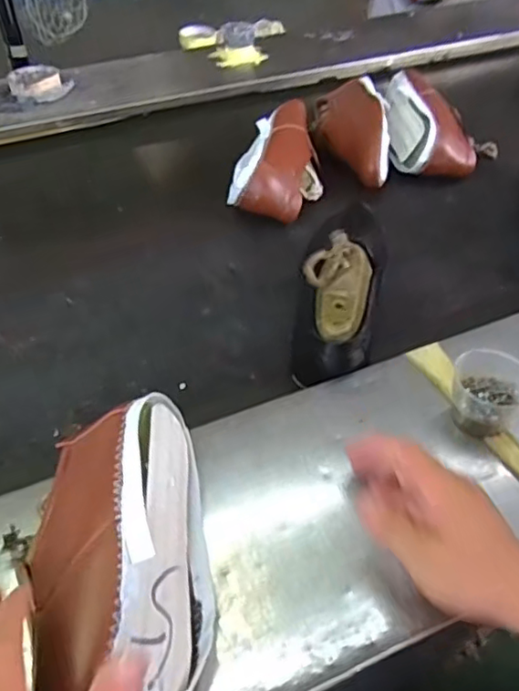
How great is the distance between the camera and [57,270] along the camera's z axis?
29.40 inches

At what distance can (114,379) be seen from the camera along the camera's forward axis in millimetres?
616

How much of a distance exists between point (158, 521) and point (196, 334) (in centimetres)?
30.2

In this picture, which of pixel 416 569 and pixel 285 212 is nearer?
pixel 416 569

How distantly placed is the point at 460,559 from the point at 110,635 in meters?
0.209

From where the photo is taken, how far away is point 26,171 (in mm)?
919

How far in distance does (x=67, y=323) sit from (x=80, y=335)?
3.0 centimetres

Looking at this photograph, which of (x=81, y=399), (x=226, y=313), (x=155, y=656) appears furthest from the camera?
(x=226, y=313)

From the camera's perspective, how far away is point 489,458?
1.617ft

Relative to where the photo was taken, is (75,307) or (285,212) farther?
(285,212)

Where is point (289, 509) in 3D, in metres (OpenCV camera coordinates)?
(0.023, 0.125, 0.459)

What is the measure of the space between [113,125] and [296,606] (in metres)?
0.837

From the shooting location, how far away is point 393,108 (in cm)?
94.5

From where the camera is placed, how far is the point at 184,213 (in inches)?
32.37

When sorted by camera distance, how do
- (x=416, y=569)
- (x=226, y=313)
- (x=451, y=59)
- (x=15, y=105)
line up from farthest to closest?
1. (x=451, y=59)
2. (x=15, y=105)
3. (x=226, y=313)
4. (x=416, y=569)

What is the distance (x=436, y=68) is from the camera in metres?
1.217

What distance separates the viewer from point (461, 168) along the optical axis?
872 millimetres

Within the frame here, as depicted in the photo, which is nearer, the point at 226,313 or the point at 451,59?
the point at 226,313

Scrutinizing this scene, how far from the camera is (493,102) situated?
1.113m

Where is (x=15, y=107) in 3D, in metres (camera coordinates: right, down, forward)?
(-0.399, -0.390, 0.989)

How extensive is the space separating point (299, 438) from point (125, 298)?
300 millimetres

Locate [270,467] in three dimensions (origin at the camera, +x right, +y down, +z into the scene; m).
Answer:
(0.009, 0.098, 0.484)

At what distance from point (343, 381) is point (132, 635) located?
0.989 ft
